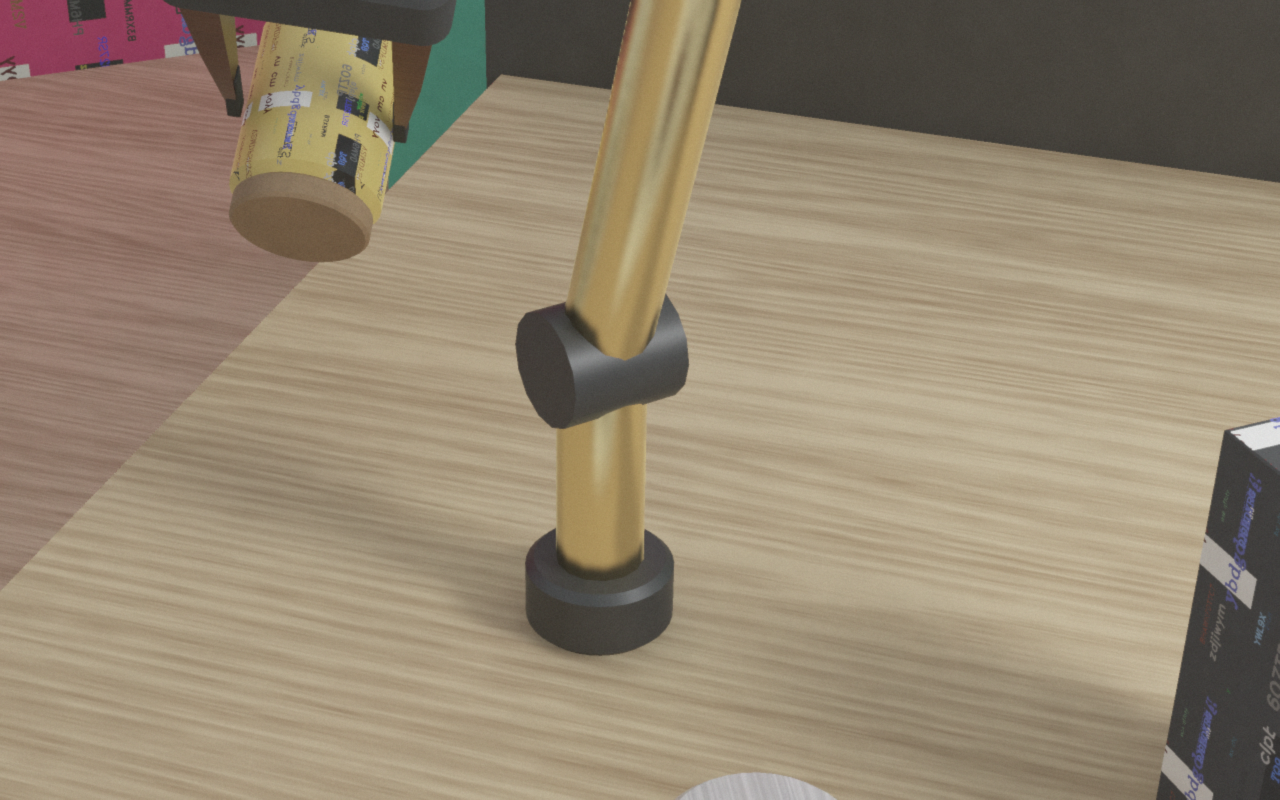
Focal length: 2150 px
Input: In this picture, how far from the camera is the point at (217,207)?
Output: 3011 millimetres
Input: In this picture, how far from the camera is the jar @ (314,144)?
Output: 1128 millimetres
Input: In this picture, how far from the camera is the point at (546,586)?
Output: 988 millimetres
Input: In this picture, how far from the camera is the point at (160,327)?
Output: 2714 millimetres
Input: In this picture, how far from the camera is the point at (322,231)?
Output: 1151 millimetres
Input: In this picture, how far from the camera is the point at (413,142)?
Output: 2954 millimetres
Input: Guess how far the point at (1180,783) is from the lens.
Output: 894 millimetres
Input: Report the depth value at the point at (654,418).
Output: 1179 millimetres
